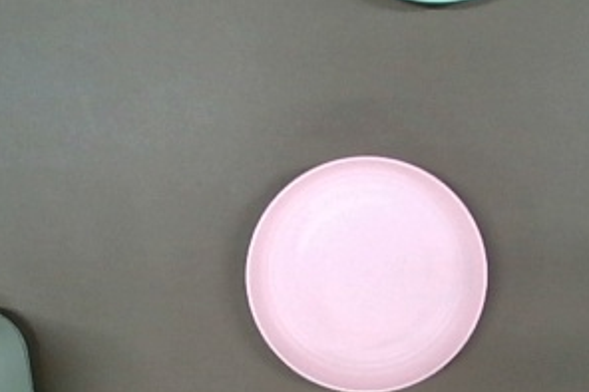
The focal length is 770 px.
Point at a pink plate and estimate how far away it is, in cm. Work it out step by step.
Pixel: (369, 273)
Opposite edges: (245, 274), (488, 274)
Span in pixels = 488 - 245 = 243 px
Actual span ≈ 20.1 cm
Distance from the camera = focal length · actual span / span in pixels = 770 · 20.1 / 243 = 63.7 cm
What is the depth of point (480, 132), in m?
0.64
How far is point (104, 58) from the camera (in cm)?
63.3
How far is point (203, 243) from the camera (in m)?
0.66
